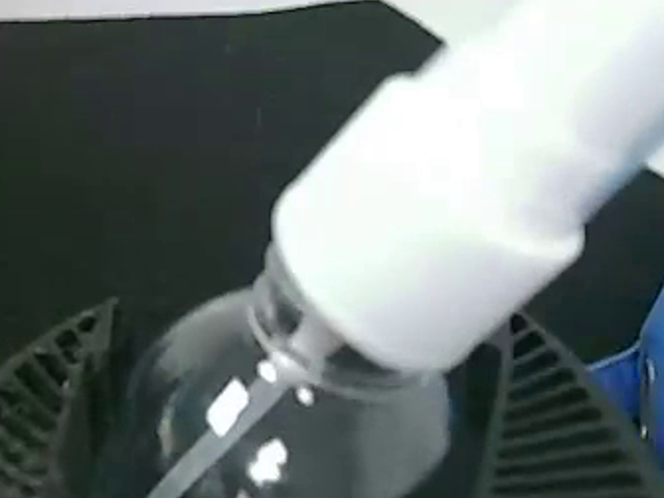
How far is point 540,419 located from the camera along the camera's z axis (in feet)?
0.345

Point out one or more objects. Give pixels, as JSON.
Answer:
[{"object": "clear held bottle", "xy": [249, 497]}]

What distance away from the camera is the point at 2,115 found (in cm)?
29.3

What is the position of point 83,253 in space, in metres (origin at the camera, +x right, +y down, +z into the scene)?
(-0.069, 0.002, 0.246)

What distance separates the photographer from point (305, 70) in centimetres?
38.5

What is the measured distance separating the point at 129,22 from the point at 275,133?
0.321 feet

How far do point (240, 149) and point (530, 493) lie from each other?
23.5cm

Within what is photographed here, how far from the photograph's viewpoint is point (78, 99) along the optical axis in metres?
0.316

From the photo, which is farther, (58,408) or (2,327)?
(2,327)

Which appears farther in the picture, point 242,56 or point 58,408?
point 242,56

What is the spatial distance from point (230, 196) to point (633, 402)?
130 millimetres

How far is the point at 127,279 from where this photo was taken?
242mm

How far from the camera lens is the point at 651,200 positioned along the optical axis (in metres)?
0.389

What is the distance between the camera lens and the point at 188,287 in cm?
24.6

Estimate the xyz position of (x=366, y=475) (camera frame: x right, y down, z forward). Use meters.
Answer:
(0.004, 0.025, 0.106)

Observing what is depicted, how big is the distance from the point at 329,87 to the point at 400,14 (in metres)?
0.110

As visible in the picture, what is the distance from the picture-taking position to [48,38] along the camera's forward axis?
1.139 ft
